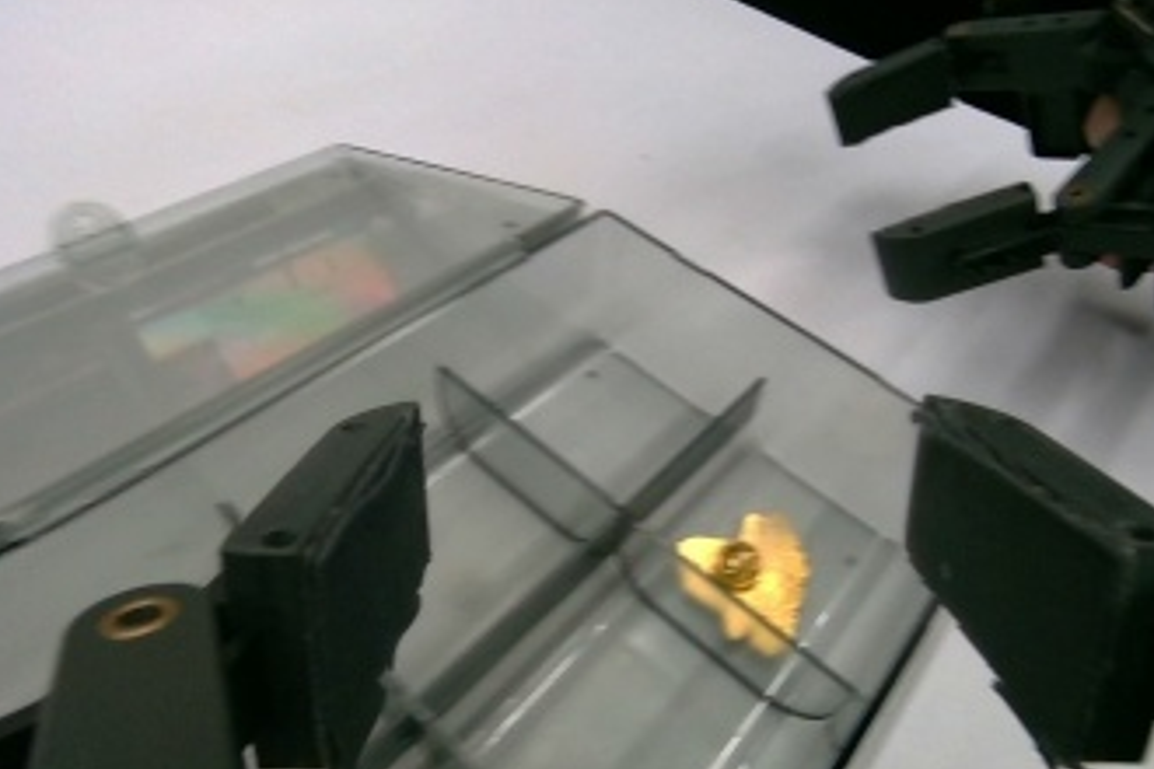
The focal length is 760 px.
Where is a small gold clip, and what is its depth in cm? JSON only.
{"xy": [753, 564], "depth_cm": 18.9}
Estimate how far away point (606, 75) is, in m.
0.358
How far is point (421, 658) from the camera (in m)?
0.164
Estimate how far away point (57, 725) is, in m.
0.052
